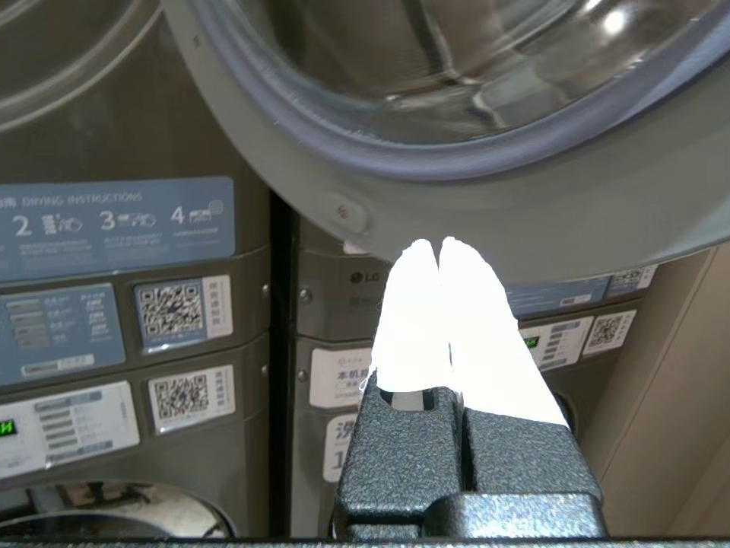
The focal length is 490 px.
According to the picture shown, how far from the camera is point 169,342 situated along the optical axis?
1.994 feet

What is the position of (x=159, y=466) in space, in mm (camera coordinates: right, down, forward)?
(-283, 266, 700)

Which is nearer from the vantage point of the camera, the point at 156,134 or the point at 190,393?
the point at 156,134

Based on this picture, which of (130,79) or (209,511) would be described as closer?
(130,79)

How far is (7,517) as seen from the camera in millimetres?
651

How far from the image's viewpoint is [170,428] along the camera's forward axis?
26.57 inches

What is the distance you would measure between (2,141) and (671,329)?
3.453 feet

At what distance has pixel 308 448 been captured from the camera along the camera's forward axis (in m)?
0.789

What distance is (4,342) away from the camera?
1.716ft

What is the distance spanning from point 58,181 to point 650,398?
1.128 meters

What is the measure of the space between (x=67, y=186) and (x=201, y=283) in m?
0.168

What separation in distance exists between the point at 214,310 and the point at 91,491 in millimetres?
314

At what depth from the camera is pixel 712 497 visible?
4.507 feet

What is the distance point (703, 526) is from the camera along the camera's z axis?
137.2 cm

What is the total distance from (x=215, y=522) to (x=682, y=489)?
1.356 metres

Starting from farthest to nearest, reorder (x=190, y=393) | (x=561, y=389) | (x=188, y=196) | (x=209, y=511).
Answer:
(x=561, y=389) > (x=209, y=511) > (x=190, y=393) > (x=188, y=196)

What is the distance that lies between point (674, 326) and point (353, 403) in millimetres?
647

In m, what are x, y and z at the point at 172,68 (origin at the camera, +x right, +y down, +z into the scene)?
(-0.177, -0.189, 0.467)

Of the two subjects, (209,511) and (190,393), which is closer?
(190,393)

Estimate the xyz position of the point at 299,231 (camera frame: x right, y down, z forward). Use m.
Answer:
(-0.080, -0.052, 0.613)

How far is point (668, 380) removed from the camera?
1.021 meters

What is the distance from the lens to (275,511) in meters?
0.910

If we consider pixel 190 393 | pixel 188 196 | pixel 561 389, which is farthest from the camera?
pixel 561 389
